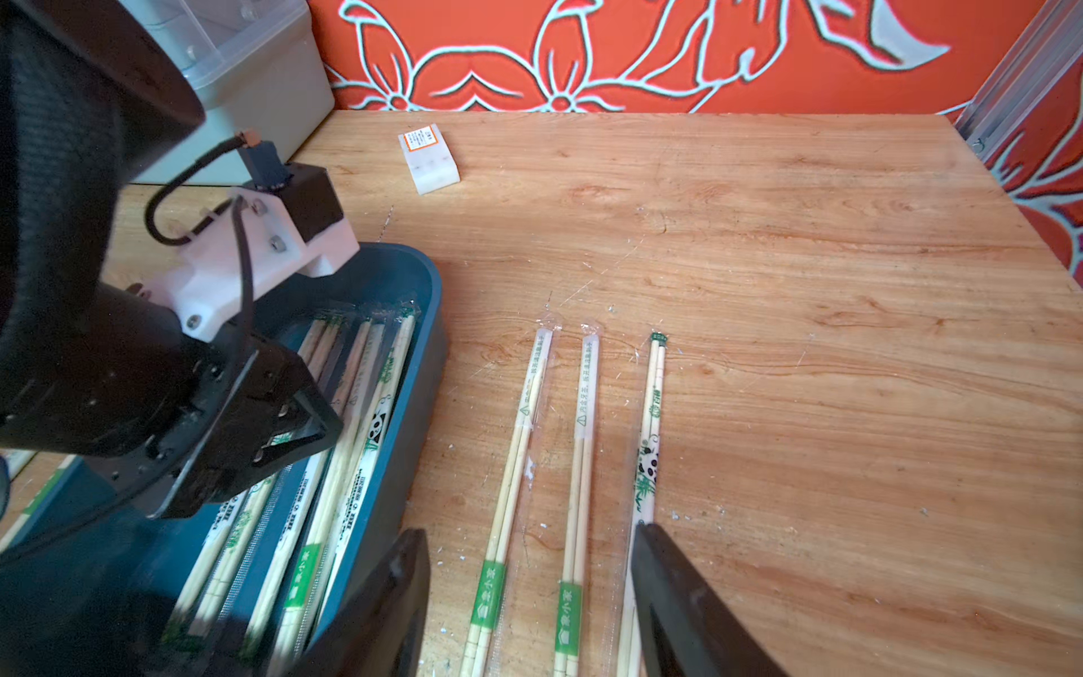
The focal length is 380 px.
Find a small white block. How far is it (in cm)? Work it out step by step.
Location: (426, 153)
Edges: (408, 166), (449, 150)
Size in the image = √((449 - 408)² + (166 - 150)²) = 44 px
Physical size ≈ 4.7 cm
Distance = focal length × physical size / size in the image = 380 × 4.7 / 44 = 40.6 cm
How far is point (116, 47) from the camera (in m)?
0.103
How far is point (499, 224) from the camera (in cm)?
37.3
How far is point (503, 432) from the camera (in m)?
0.252
